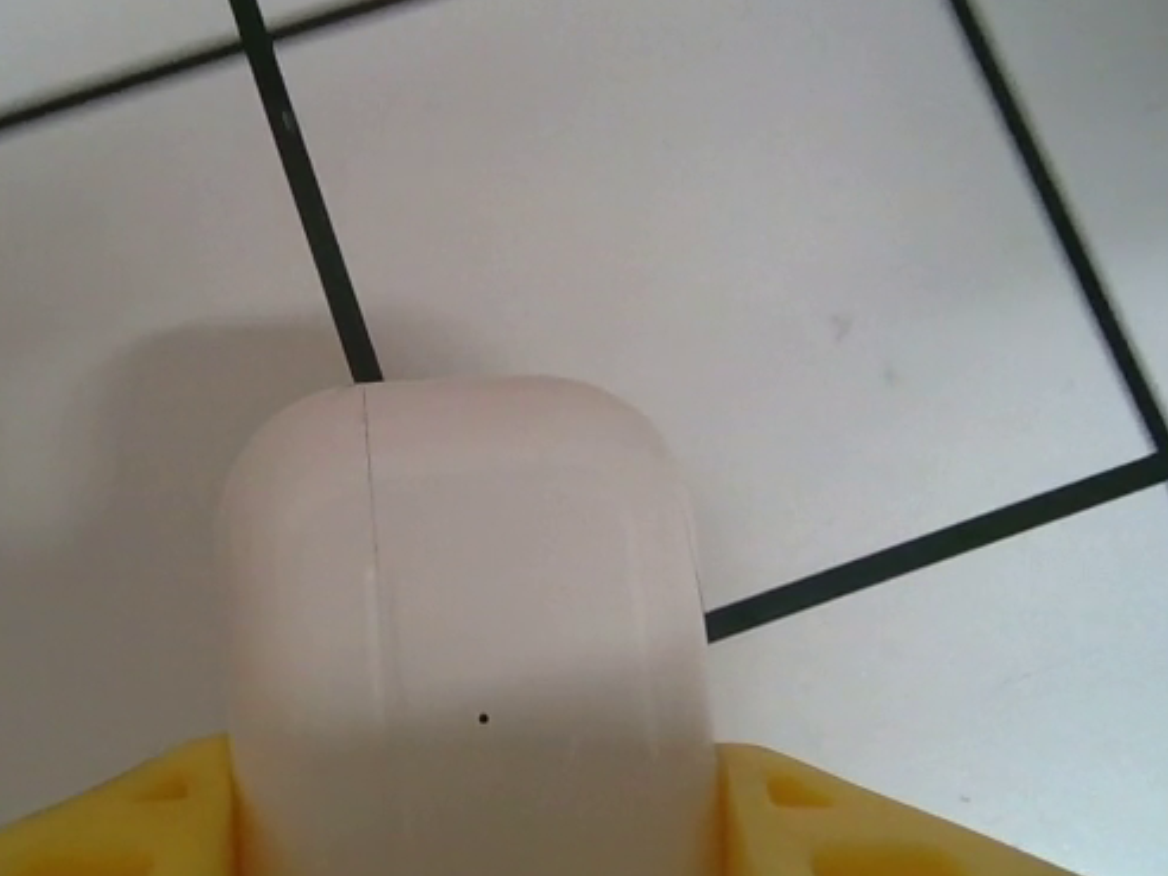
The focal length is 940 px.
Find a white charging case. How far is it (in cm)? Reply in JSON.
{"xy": [475, 756], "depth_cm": 7.6}
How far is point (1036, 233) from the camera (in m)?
0.13
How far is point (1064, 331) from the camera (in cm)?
12.9
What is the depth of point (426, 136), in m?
0.13
